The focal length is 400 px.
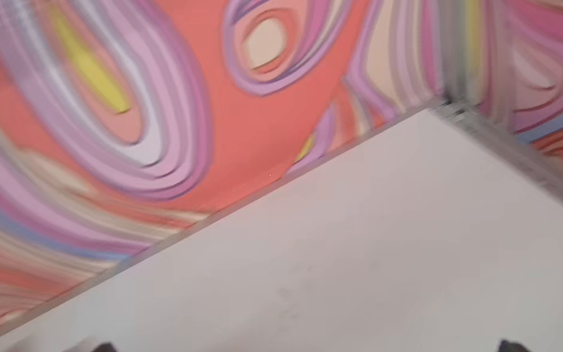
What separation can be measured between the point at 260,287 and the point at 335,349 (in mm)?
114

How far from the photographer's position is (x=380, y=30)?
54.5 cm

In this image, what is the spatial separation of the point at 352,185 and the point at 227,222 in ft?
0.579

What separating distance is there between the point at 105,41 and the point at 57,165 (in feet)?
0.522

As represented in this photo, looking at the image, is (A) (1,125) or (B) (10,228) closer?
(A) (1,125)

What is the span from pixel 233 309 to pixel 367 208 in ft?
0.626

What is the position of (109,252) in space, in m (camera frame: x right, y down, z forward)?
(-0.240, 0.098, 0.591)

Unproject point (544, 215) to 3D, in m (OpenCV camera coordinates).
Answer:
(0.277, 0.038, 0.414)

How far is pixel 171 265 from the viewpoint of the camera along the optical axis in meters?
0.540

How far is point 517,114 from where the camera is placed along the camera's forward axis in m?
0.529

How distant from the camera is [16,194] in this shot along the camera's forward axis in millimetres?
511

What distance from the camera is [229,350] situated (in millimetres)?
429

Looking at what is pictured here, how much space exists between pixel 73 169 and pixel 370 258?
0.375 meters

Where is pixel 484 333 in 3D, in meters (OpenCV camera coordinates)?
(0.179, 0.128, 0.357)

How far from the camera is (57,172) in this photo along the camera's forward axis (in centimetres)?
51.3

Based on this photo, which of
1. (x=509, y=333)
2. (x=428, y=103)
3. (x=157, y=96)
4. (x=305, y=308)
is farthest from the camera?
(x=428, y=103)

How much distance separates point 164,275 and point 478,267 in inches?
14.45

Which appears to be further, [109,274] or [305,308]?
[109,274]

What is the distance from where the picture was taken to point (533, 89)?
1.580 feet

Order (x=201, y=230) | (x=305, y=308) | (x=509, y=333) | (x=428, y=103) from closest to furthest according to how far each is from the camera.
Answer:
(x=509, y=333) → (x=305, y=308) → (x=201, y=230) → (x=428, y=103)

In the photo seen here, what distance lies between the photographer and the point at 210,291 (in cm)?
48.9

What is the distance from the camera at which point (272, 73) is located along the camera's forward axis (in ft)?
1.745

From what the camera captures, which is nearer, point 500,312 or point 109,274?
point 500,312
